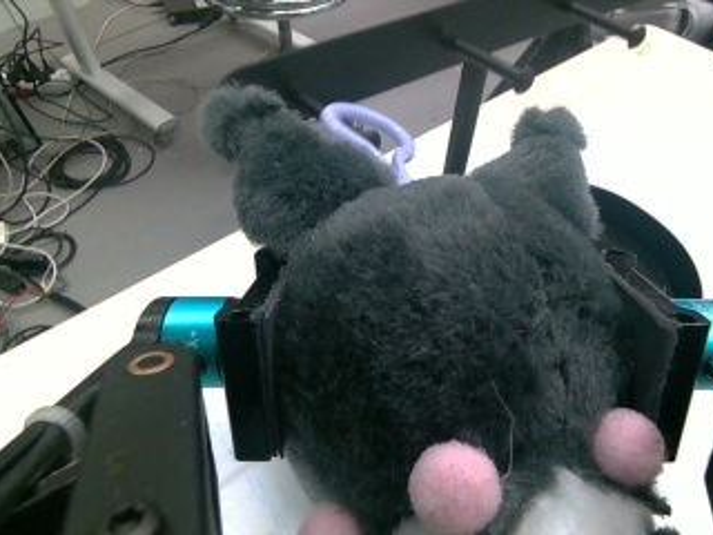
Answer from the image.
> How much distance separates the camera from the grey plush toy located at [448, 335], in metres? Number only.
0.07
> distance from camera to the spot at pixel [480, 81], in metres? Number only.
0.21
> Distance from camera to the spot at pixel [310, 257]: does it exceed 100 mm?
nope
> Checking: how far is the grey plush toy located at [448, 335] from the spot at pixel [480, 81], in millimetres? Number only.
170
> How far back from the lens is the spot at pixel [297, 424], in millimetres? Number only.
81
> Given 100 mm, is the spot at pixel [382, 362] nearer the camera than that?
yep
